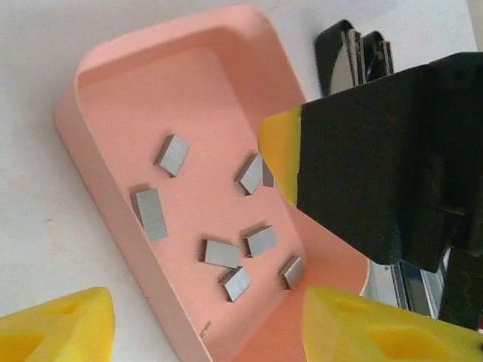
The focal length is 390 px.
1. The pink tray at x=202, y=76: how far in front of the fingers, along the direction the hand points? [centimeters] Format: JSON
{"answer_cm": 16.6}
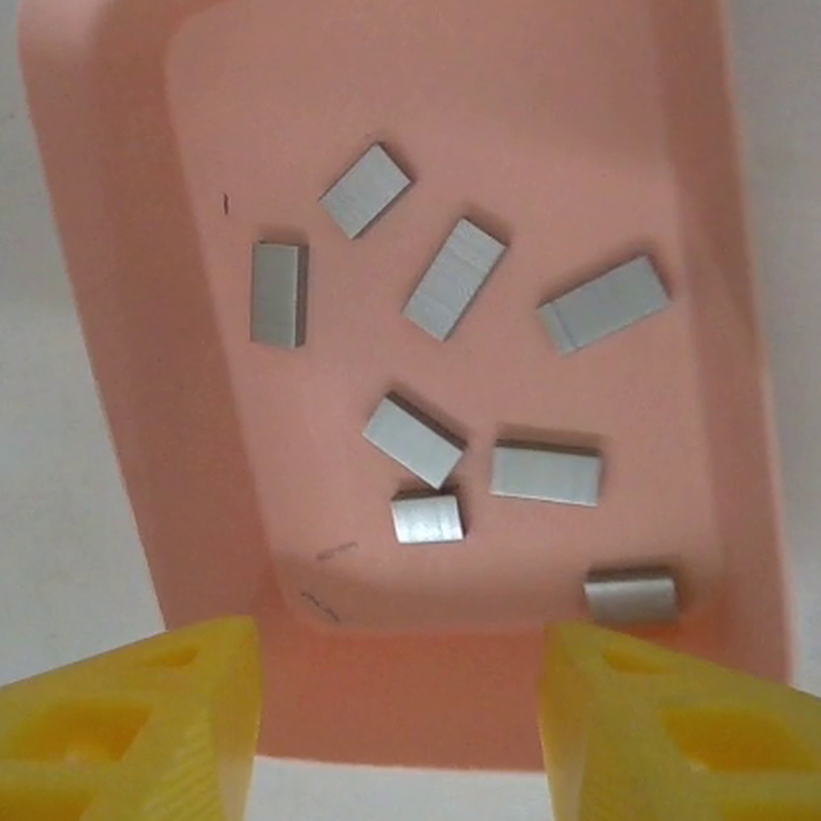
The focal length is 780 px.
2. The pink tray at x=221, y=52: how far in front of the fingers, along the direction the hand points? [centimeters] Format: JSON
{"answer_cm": 13.3}
